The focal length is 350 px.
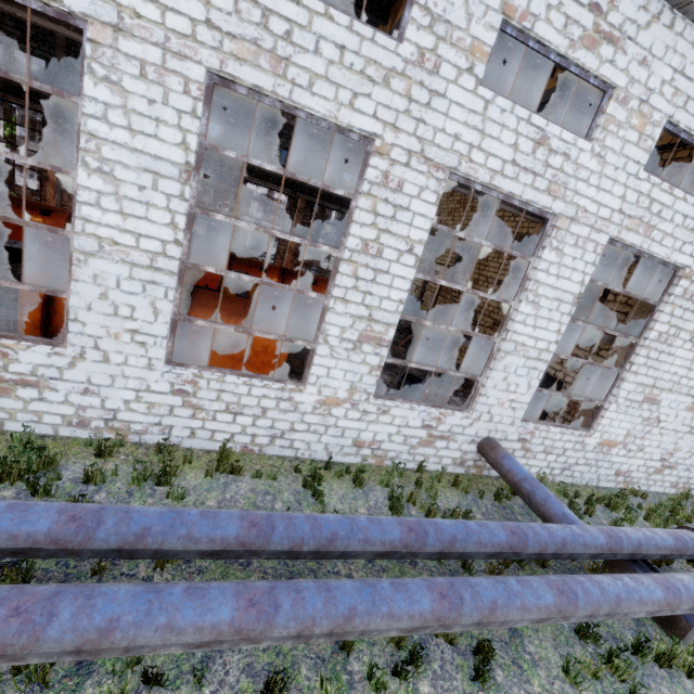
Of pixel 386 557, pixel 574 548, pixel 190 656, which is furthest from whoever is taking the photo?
pixel 574 548

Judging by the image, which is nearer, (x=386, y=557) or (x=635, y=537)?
(x=386, y=557)

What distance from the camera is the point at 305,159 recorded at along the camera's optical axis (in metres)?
22.4

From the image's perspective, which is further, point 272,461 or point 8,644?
point 272,461

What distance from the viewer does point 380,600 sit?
13.5 ft

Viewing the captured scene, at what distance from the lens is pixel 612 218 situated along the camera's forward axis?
8.03 meters

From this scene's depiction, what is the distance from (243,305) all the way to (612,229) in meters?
9.60

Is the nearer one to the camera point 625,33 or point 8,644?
point 8,644

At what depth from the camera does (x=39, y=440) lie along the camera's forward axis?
6.54 metres

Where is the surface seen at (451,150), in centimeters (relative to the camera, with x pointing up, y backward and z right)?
(378, -667, 201)

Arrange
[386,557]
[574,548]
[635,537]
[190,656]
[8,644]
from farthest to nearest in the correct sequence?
[635,537]
[574,548]
[386,557]
[190,656]
[8,644]

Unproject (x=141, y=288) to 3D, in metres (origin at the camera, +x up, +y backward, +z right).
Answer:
(1.04, -6.25, -3.70)

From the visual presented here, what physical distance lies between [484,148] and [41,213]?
20.2m

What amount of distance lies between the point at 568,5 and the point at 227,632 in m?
10.8

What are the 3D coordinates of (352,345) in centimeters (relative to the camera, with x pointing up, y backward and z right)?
(4, -761, 13)

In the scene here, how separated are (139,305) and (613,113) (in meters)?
10.2

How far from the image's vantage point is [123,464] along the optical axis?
21.6 ft

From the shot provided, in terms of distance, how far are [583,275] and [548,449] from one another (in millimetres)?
5102

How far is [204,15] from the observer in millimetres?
5176

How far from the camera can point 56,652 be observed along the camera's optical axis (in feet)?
10.00

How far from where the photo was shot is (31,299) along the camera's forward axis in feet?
26.9

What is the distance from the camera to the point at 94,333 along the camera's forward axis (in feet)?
20.7

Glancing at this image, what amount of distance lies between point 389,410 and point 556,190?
6.10m
